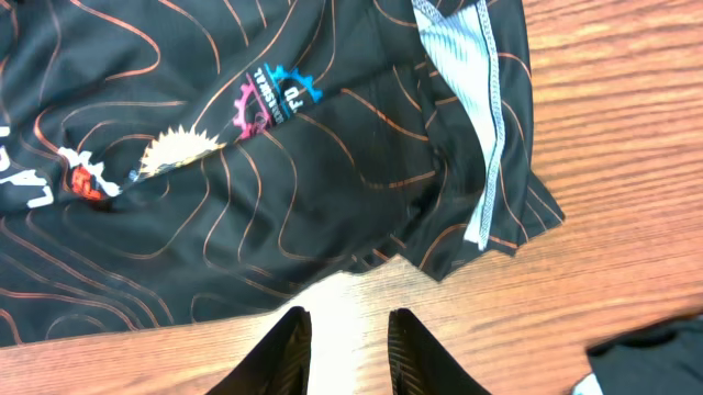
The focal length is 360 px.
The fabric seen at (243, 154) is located 117 millimetres from the end effector's fingertips.
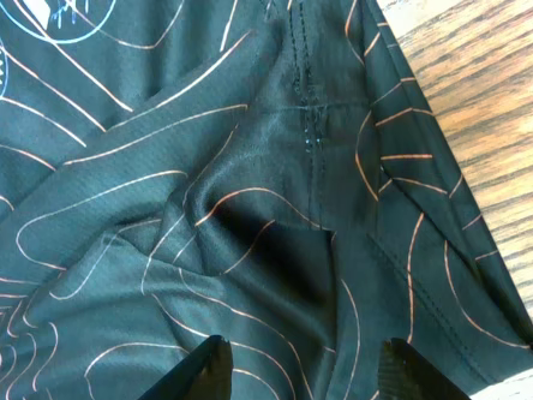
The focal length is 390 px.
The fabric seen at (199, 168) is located 72 millimetres from the end effector's fingertips.
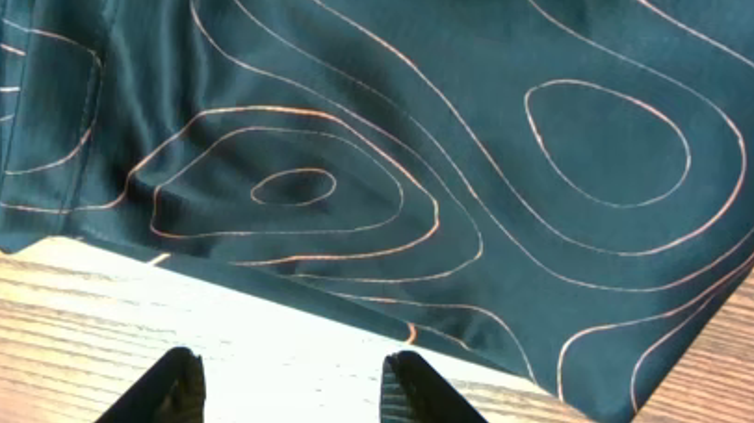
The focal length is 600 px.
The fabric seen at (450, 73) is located 94 millimetres from the end effector's fingertips.
